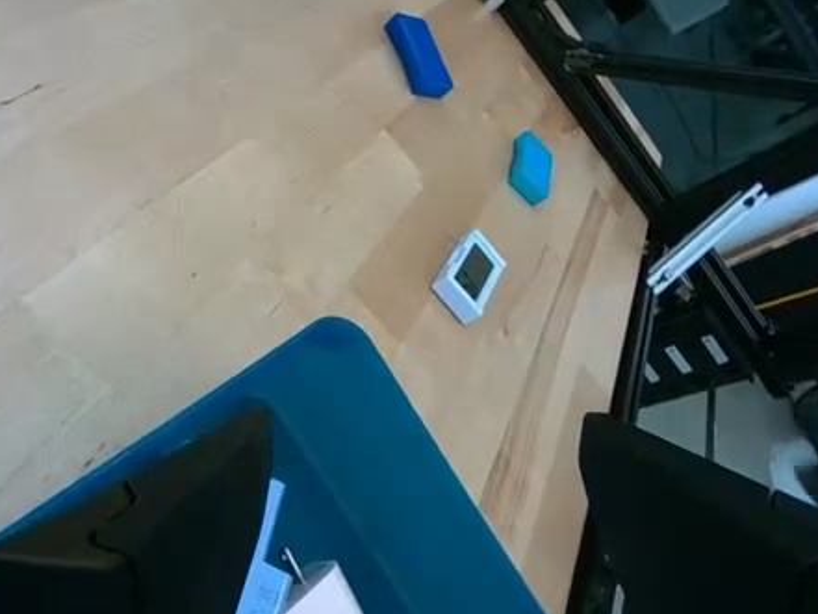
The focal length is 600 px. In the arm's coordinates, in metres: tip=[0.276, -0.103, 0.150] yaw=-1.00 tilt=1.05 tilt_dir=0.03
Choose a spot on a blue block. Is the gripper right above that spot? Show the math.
Blue block: at (407, 28)
Going straight down, the gripper lands at: (100, 541)
Offset right in the picture ≈ 0.137 m
Offset up in the picture ≈ 0.382 m
Picture right, in the arm's axes = (cos(yaw), sin(yaw)) = (cos(-1.00), sin(-1.00)) = (0.540, -0.841)
Picture up, in the arm's axes = (-sin(yaw), cos(yaw)) = (0.841, 0.540)
Move = offset right · picture right + offset up · picture up = 0.137 · (0.540, -0.841) + 0.382 · (0.841, 0.540) = (0.395, 0.091) m
Goal = tip + move = (0.276, -0.103) + (0.395, 0.091) = (0.671, -0.012) m
Length of the move = √(0.395² + 0.091²) = 0.405 m
Lined up (within 0.02 m)? 0.405 ≥ 0.02, so no
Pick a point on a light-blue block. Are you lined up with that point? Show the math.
Light-blue block: at (531, 175)
Going straight down, the gripper lands at: (100, 541)
Offset right in the picture ≈ 0.281 m
Offset up in the picture ≈ 0.323 m
Picture right, in the arm's axes = (cos(yaw), sin(yaw)) = (cos(-1.00), sin(-1.00)) = (0.540, -0.841)
Picture up, in the arm's axes = (-sin(yaw), cos(yaw)) = (0.841, 0.540)
Move = offset right · picture right + offset up · picture up = 0.281 · (0.540, -0.841) + 0.323 · (0.841, 0.540) = (0.423, -0.062) m
Goal = tip + move = (0.276, -0.103) + (0.423, -0.062) = (0.699, -0.165) m
Length of the move = √(0.423² + (-0.062)²) = 0.428 m
Lined up (within 0.02 m)? 0.428 ≥ 0.02, so no
